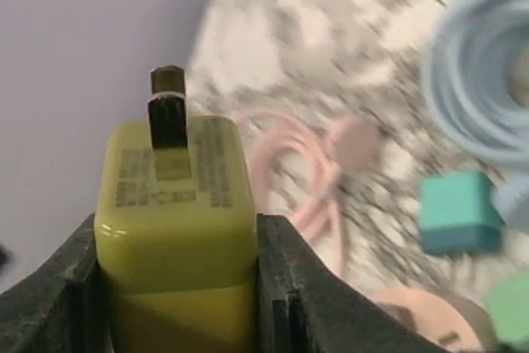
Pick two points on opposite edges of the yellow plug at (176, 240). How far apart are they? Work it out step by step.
Physical size ≈ 2.6 cm
Endpoints: (97, 248), (255, 234)
Size in pixels = √((255 − 97)² + (248 − 234)²) = 159 px
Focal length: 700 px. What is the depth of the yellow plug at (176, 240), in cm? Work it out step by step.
Distance = focal length × physical size ÷ size in pixels = 700 × 2.6 ÷ 159 = 11.4 cm
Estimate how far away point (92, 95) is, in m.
0.695
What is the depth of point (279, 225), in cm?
13.4
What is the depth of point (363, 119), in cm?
46.9
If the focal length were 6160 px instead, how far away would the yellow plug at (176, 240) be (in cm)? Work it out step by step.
Distance = focal length × physical size ÷ size in pixels = 6160 × 2.6 ÷ 159 = 100.7 cm
